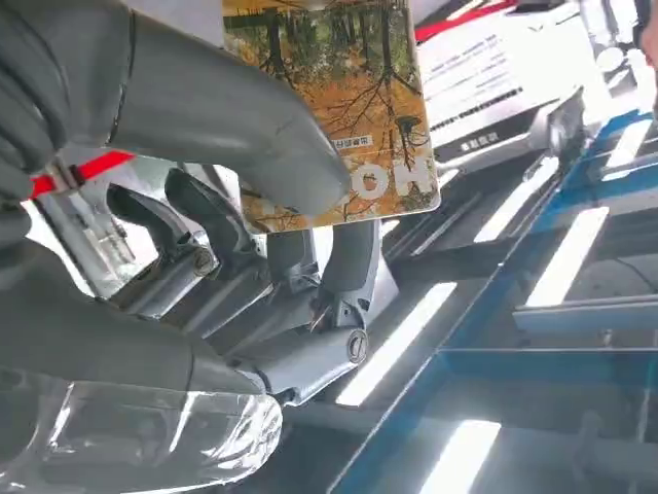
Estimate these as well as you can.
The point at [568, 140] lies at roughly 4658 mm from the camera.
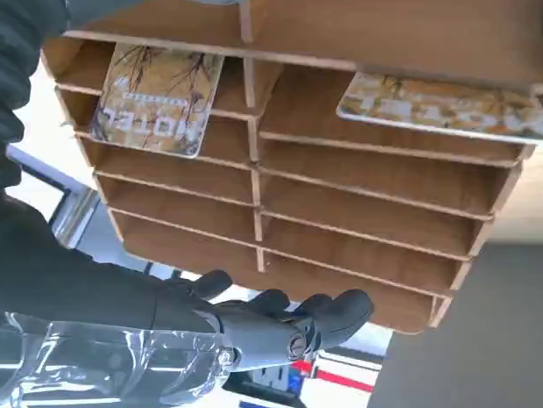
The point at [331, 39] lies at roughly 135 mm from the camera.
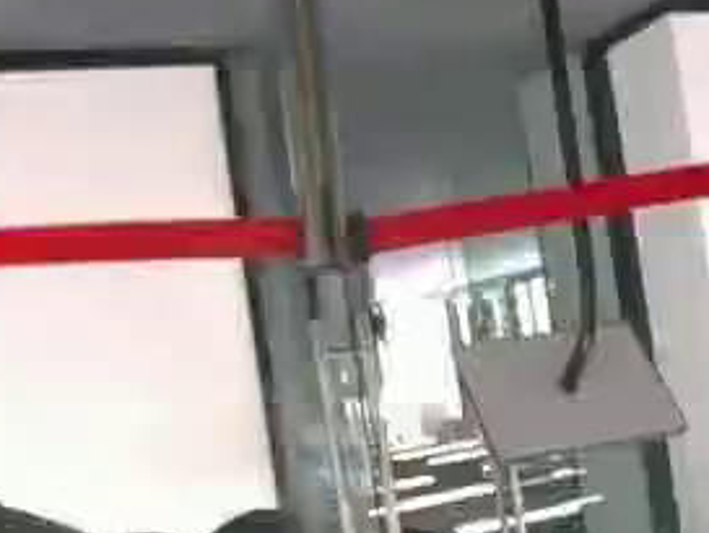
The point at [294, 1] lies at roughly 1553 mm from the camera.
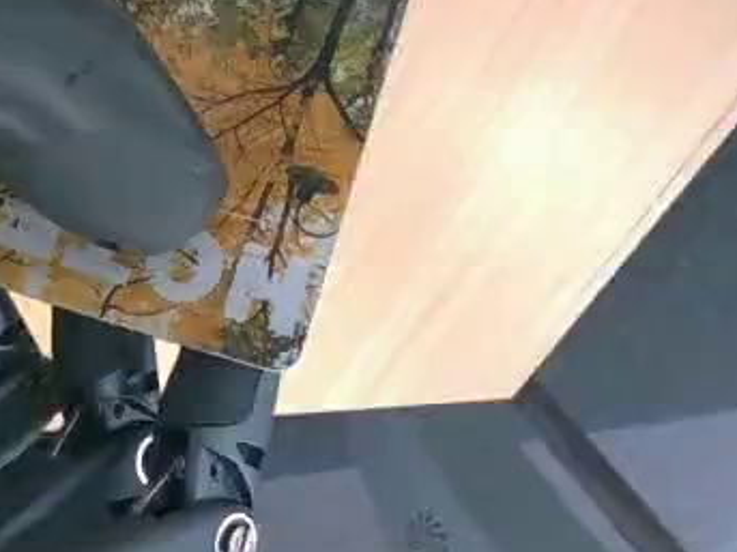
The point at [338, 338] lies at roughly 471 mm from the camera.
